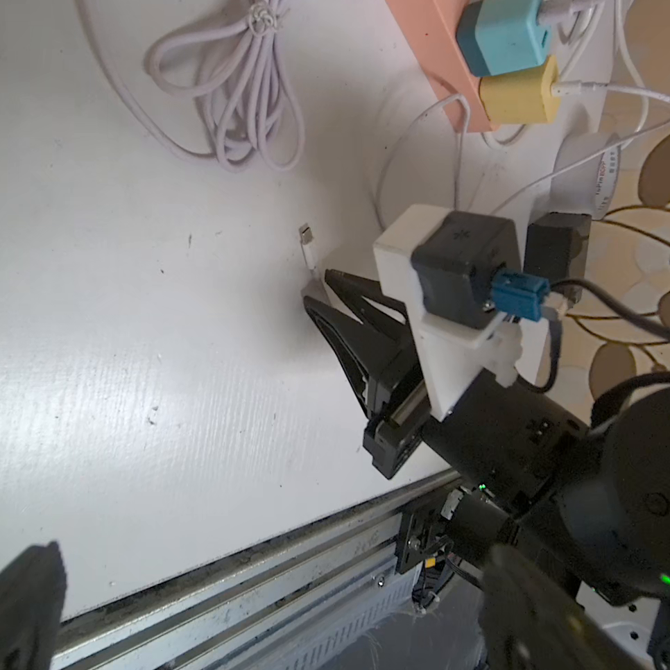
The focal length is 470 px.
Wrist camera view: which way, up or down, to aim the gripper at the teal charger seen at <503, 39>? Reply in plain English. Up, in the camera frame.
